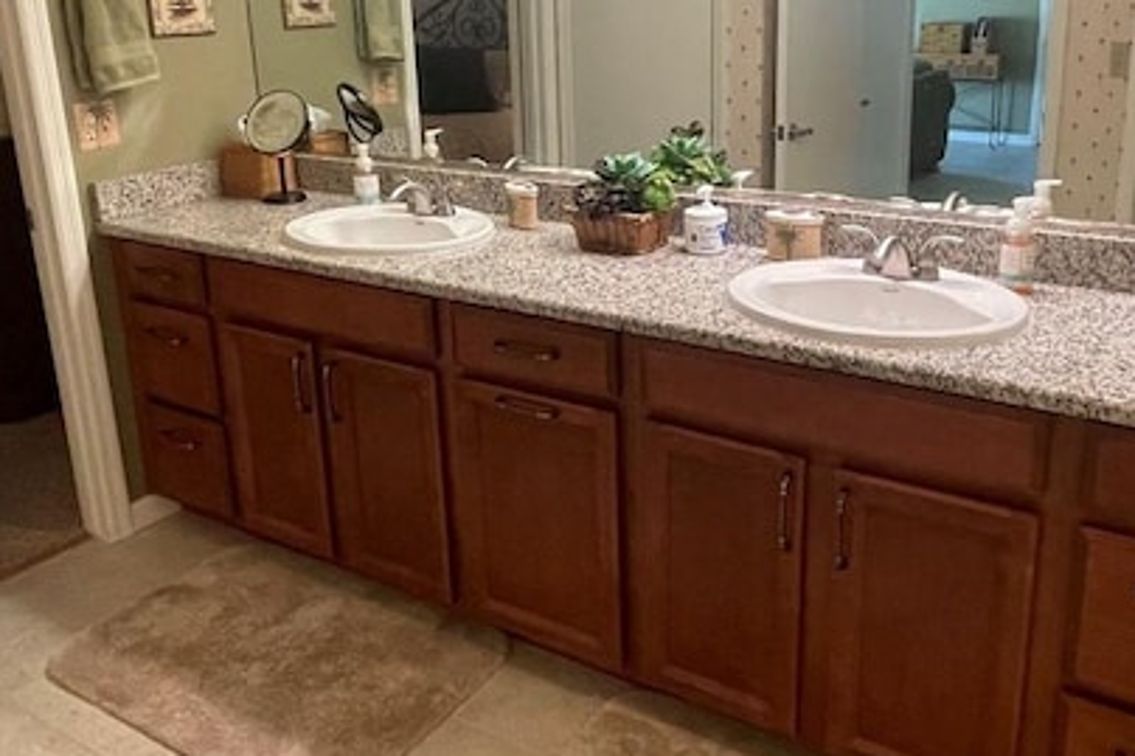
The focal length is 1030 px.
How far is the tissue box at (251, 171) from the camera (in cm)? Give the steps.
Edge pixels: (216, 172), (298, 172)
Actual size ≈ 22.4 cm
Size in the image = 298 - 216 = 82 px
Depth = focal length * actual size / size in the image = 1030 * 22.4 / 82 = 281.4 cm
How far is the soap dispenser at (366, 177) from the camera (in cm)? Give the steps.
Edge pixels: (366, 143), (366, 204)
Actual size ≈ 16.1 cm
Size in the image = 204 - 143 = 61 px
Depth = focal length * actual size / size in the image = 1030 * 16.1 / 61 = 271.9 cm
